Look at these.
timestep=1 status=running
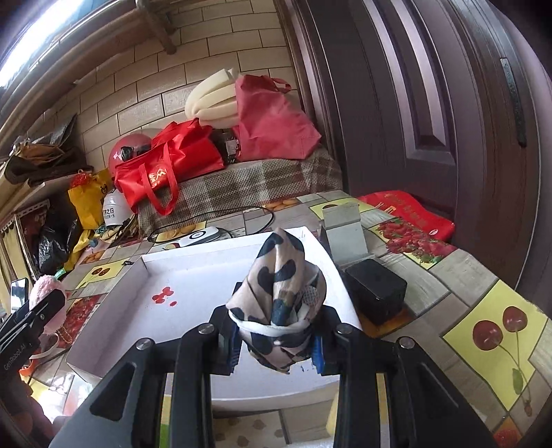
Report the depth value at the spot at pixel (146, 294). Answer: 28.8cm
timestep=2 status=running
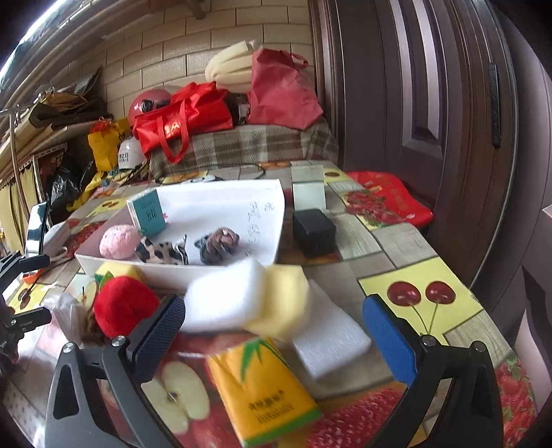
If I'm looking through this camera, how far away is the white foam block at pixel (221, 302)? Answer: 14.7cm
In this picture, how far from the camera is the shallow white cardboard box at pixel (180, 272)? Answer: 19.6cm
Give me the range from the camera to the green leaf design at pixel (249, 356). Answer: 12.4cm
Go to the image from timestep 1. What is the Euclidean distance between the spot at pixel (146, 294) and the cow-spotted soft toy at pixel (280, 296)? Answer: 30.3cm
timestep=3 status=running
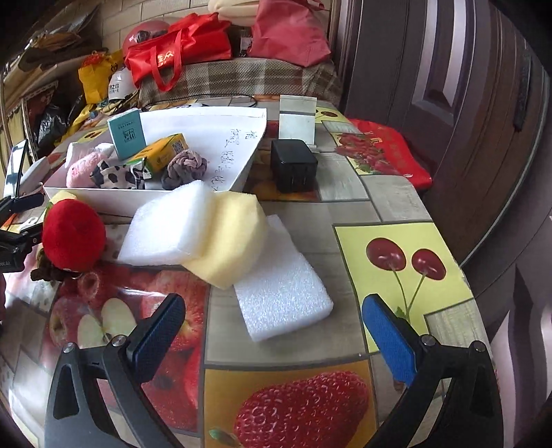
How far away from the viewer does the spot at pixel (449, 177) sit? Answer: 37.2cm
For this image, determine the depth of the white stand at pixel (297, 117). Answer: 28.9cm
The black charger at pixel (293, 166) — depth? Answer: 20.4cm
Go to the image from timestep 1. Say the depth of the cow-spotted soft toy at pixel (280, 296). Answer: 7.8cm
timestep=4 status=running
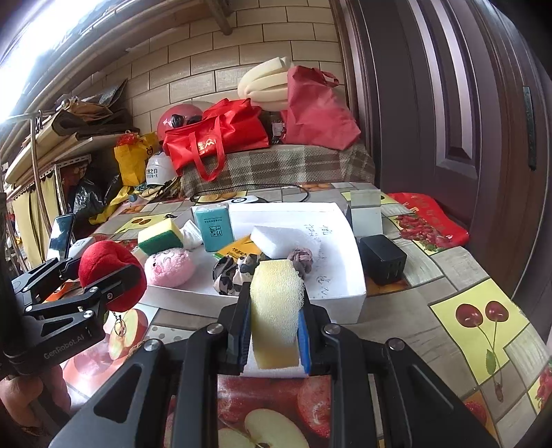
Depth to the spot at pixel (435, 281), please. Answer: 20.9cm
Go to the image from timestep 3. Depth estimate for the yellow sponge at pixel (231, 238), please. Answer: 11.7cm
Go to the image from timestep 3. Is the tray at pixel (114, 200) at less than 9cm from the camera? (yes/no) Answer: No
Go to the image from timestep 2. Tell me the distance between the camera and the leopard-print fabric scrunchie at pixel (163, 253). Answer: 20.2cm
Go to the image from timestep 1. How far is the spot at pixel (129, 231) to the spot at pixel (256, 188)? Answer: 54.4cm
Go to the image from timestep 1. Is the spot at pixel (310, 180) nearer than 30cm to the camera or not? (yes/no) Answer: No
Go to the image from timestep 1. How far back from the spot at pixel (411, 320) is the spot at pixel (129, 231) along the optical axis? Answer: 54.7cm
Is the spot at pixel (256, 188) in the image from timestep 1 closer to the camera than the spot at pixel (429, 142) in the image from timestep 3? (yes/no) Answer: No
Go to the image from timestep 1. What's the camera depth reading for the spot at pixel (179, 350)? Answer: 6.2cm
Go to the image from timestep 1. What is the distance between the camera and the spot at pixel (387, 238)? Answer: 31.3cm
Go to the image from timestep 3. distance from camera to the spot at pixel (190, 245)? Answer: 11.0cm
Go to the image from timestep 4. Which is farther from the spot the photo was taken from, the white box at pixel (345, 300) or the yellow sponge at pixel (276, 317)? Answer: The white box
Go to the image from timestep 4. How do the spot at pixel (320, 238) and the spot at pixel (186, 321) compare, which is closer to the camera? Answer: The spot at pixel (186, 321)
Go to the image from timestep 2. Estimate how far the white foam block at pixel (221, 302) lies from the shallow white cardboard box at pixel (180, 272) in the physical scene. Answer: 7.4cm
